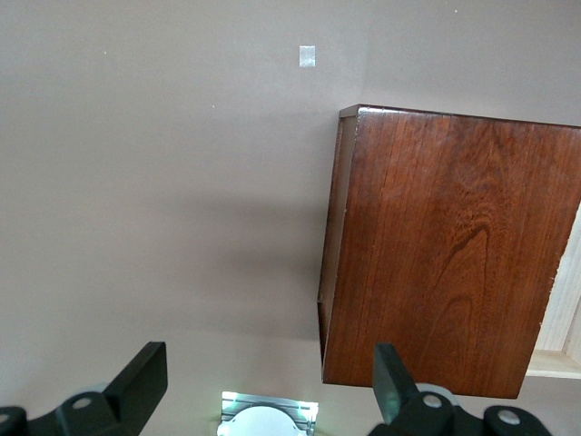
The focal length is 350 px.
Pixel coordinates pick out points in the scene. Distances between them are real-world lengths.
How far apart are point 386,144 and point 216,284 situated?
0.414 metres

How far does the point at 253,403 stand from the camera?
711 millimetres

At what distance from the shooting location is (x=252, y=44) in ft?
1.761

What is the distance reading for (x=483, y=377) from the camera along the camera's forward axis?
448 millimetres

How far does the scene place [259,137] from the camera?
1.884 feet

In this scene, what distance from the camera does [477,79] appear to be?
0.544 m

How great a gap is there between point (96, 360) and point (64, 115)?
467 mm

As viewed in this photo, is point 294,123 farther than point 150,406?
Yes

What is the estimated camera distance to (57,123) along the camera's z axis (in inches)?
22.59

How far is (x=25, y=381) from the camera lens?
28.04 inches

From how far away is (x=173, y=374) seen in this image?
701 millimetres

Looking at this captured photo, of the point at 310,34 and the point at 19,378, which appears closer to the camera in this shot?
the point at 310,34

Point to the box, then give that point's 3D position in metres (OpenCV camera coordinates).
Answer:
(446,244), at (0.175, 0.026, 0.400)

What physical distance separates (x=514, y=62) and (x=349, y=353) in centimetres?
50.1

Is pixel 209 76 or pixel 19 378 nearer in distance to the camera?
pixel 209 76

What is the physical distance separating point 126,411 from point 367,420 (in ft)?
2.398

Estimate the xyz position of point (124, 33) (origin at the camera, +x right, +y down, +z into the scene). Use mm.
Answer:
(-259, -290, 535)

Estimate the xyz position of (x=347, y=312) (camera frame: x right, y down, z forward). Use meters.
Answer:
(0.065, 0.108, 0.424)
